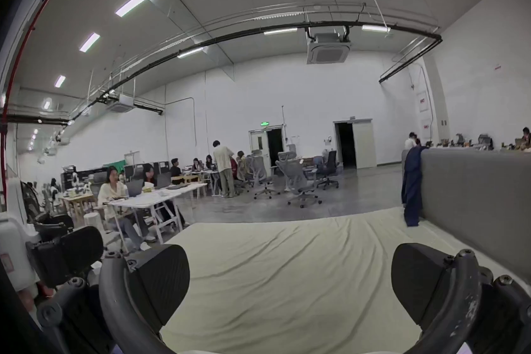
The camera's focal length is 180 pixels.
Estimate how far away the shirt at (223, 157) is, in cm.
499.2
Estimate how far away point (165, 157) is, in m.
7.712
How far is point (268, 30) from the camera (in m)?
3.215
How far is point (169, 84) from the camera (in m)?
7.537
